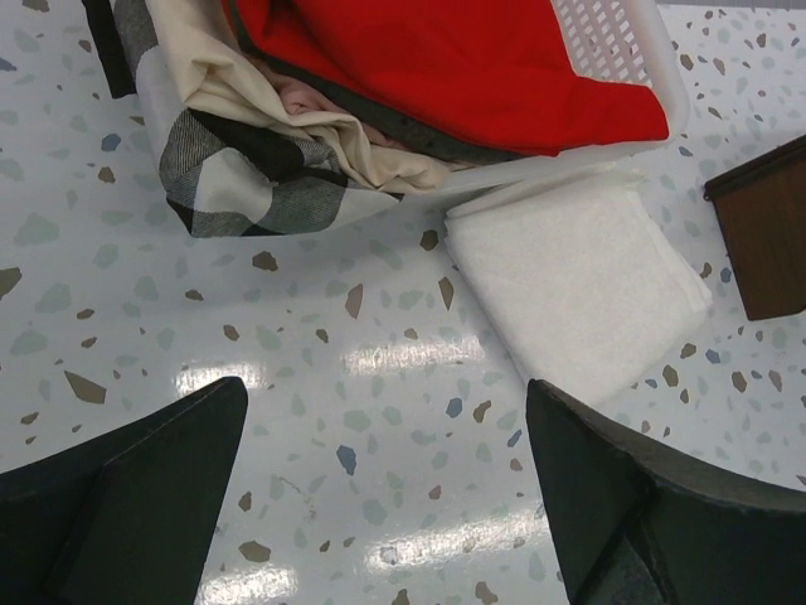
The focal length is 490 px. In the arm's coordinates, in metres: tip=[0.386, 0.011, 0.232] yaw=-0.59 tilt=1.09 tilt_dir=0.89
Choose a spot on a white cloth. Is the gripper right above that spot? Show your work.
White cloth: pixel (586, 293)
Spot straight below the gripper: (340, 409)
Offset right in the picture ≈ 0.186 m
Offset up in the picture ≈ 0.090 m
Picture right, in the arm's axes = (cos(yaw), sin(yaw)) = (cos(-0.59), sin(-0.59)) = (0.831, -0.556)
Picture up, in the arm's axes = (-sin(yaw), cos(yaw)) = (0.556, 0.831)
Move = offset right · picture right + offset up · picture up = 0.186 · (0.831, -0.556) + 0.090 · (0.556, 0.831) = (0.205, -0.029) m
Target = tip + move = (0.386, 0.011) + (0.205, -0.029) = (0.591, -0.018) m
Length of the move = √(0.205² + (-0.029)²) = 0.207 m
Lined up (within 0.02 m)? 0.207 ≥ 0.02, so no
